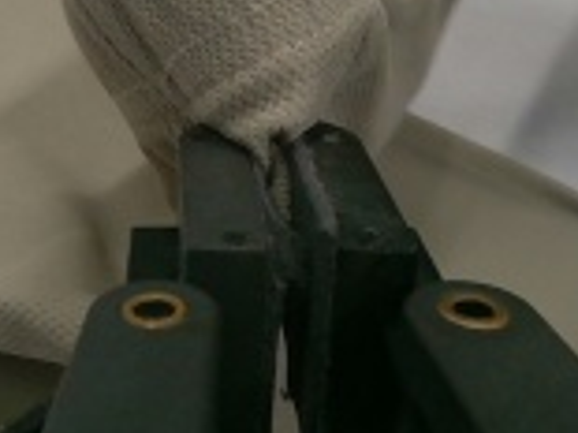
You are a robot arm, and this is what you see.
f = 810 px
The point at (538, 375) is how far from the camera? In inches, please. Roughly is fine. Around 3 in.
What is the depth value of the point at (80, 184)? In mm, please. Around 199 mm.
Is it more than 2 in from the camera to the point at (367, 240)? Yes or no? Yes.
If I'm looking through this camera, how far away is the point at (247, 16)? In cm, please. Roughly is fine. Around 10 cm.
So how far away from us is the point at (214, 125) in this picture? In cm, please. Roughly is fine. Around 11 cm.
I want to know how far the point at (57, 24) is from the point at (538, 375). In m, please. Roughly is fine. Around 0.21 m.
